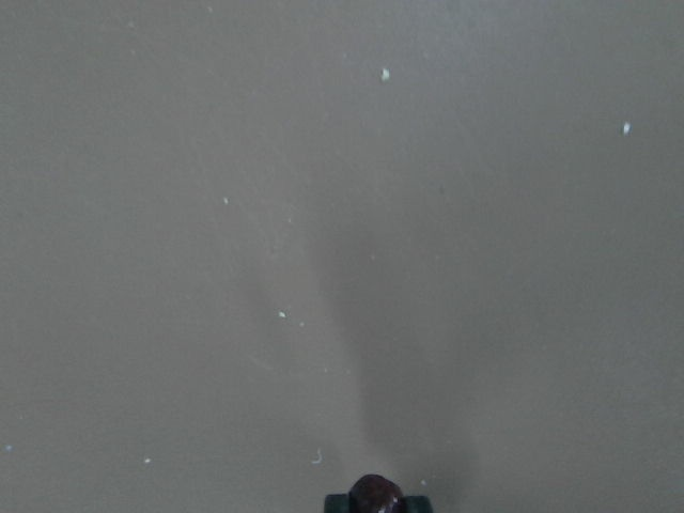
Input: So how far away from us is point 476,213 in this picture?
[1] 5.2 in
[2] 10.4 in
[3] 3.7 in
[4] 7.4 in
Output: 4
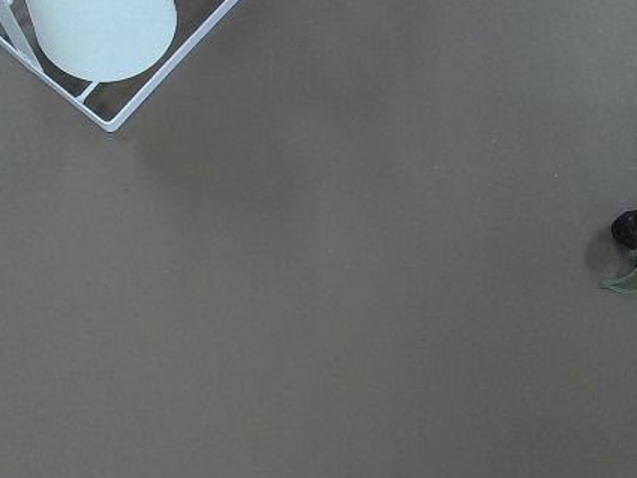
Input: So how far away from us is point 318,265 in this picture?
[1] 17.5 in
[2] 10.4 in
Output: 1
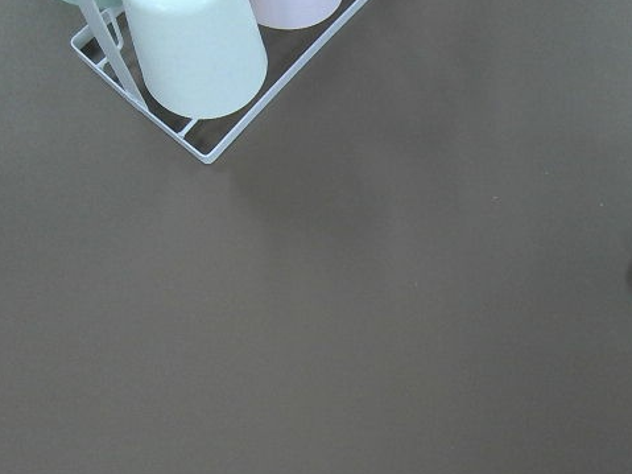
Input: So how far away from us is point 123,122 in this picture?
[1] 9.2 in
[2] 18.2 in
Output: 2
